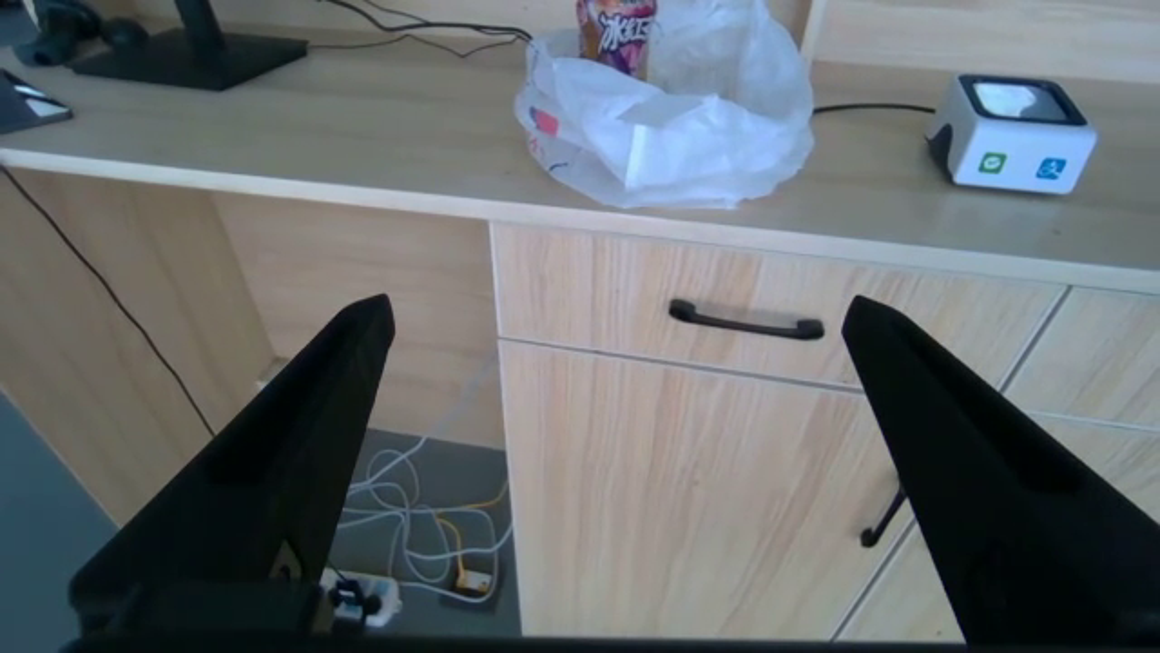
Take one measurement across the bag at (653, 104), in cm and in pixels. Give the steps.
Physical span ≈ 22.0 cm
Endpoints: (515, 104), (811, 104)
Span in pixels = 811 − 515 = 296 px
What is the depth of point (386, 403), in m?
1.292
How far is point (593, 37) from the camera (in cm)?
42.4
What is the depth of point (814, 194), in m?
0.454
